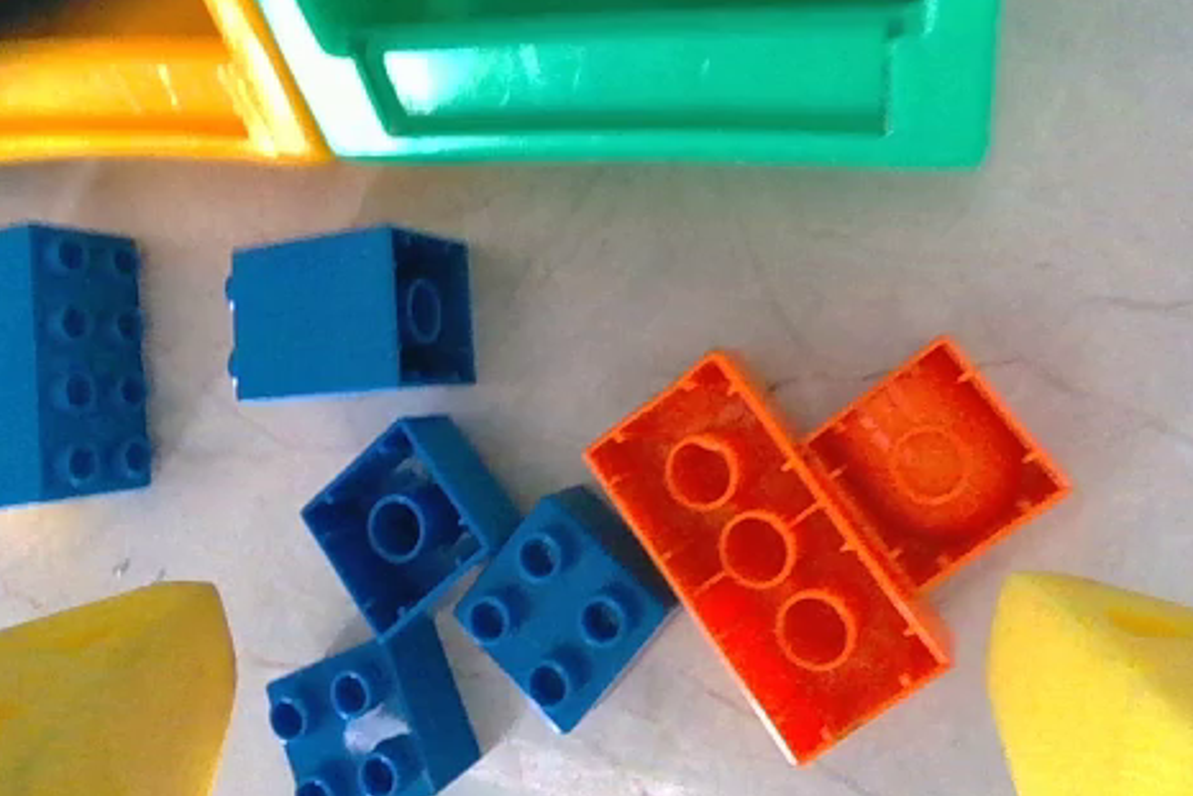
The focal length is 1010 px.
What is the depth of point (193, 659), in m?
0.086
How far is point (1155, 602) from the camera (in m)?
0.082
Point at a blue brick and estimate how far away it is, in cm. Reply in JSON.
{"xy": [52, 287], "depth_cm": 23.0}
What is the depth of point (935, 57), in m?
0.146
